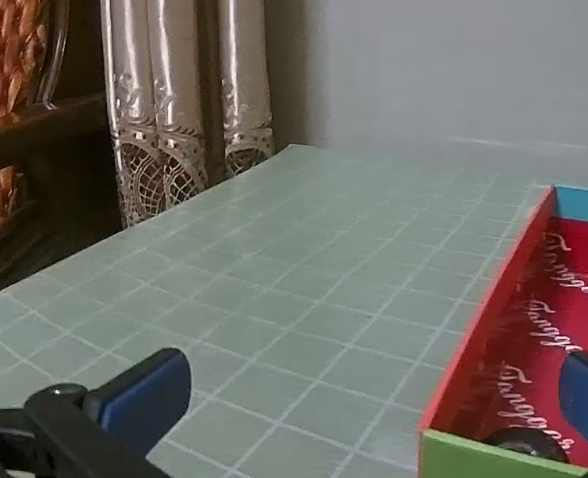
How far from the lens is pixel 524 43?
538 millimetres

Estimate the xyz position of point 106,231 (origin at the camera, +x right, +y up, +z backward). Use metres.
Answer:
(-0.252, 0.009, -0.763)

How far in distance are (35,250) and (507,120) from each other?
1.970ft

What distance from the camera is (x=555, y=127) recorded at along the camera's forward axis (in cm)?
54.8

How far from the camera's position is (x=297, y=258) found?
0.399m

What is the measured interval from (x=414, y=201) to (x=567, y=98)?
0.673ft

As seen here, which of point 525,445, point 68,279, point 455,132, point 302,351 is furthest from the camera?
point 455,132

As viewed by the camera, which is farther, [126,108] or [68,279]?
[126,108]

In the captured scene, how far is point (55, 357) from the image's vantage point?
0.302 m

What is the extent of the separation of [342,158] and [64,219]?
0.371 metres

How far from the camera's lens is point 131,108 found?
0.656 metres

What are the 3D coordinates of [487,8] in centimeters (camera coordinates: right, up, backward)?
(19.3, 23.6, -54.6)

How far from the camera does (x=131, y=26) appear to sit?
2.027ft

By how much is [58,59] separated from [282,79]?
0.298 meters

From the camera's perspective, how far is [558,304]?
311mm

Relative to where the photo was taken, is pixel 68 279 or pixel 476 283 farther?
pixel 68 279

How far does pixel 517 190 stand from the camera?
0.508 meters

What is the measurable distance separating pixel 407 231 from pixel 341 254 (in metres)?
0.061

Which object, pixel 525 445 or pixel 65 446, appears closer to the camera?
pixel 65 446

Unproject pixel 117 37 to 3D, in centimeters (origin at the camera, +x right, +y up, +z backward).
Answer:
(-21.0, 22.9, -63.7)

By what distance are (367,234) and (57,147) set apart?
456 millimetres

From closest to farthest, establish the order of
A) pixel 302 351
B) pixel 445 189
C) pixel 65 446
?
pixel 65 446, pixel 302 351, pixel 445 189

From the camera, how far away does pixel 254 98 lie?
658mm
